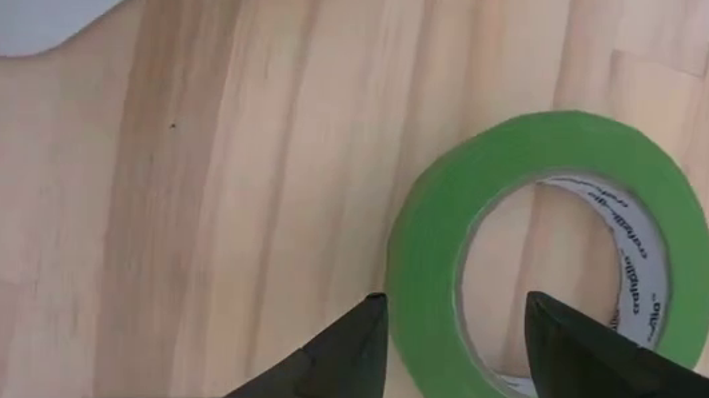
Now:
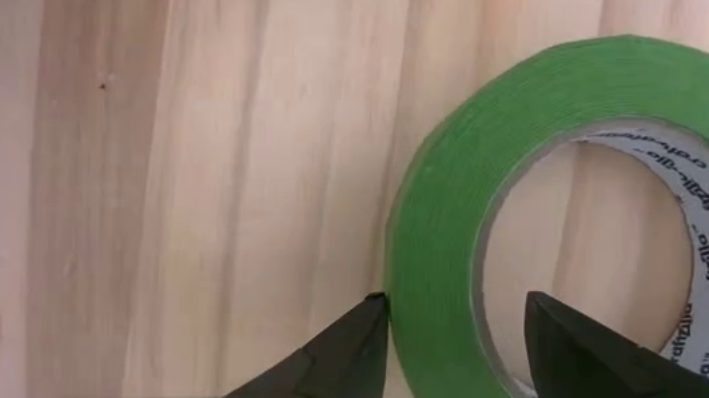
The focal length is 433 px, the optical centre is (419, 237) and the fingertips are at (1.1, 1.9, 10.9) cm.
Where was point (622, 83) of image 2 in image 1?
[567, 148]
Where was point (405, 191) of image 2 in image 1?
[406, 215]
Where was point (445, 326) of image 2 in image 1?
[435, 317]
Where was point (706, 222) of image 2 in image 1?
[630, 247]
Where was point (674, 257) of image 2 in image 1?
[608, 273]
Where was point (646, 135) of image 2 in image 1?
[586, 181]
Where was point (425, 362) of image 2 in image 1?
[419, 349]
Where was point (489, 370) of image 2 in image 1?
[468, 357]
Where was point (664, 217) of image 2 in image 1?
[599, 242]
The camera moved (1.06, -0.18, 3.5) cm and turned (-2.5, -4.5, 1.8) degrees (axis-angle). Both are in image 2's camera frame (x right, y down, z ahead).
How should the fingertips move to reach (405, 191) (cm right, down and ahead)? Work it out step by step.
In image 1: (406, 215)
Lens distortion: small
Without the rotation = (406, 215) rotated by (2.5, 4.5, -1.8) degrees = (439, 196)
Parallax in x = 439 - 405 = 34 px
Pixels from centre = 439 - 419 = 20 px
Depth = (focal length * move right - pixels from centre * move ahead) / parallax = (433 * 1.06 - 20 * 3.5) / 34 = (458.98 - 70) / 34 = 388.98 / 34 = 11.4 cm
Right of the camera = (x - centre x) * depth / focal length = (405 - 419) * 11.4 / 433 = -0.4 cm
Down from the camera = (y - centre y) * depth / focal length = (191 - 237) * 11.4 / 433 = -1.2 cm
Offset = (right, down, depth) - fingertips = (-0.4, -1.2, 11.4) - (1.1, 1.9, 10.9) = (-1.5, -3.1, 0.5) cm
Would closing now pinch that exact spot? no
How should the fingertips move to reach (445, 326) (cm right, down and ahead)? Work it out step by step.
In image 1: (435, 317)
Lens distortion: small
Without the rotation = (435, 317) rotated by (2.5, 4.5, -1.8) degrees = (471, 297)
Parallax in y = 297 - 326 = -29 px
Pixels from centre = 297 - 237 = 60 px
Depth = (focal length * move down - pixels from centre * move ahead) / parallax = (433 * (-0.18) - 60 * 3.5) / (-29) = (-77.94 - 210) / (-29) = -287.94 / (-29) = 9.9 cm
Right of the camera = (x - centre x) * depth / focal length = (445 - 419) * 9.9 / 433 = 0.6 cm
Down from the camera = (y - centre y) * depth / focal length = (326 - 237) * 9.9 / 433 = 2.0 cm
Offset = (right, down, depth) - fingertips = (0.6, 2.0, 9.9) - (1.1, 1.9, 10.9) = (-0.5, 0.1, -1.0) cm
Would closing now pinch that exact spot? yes
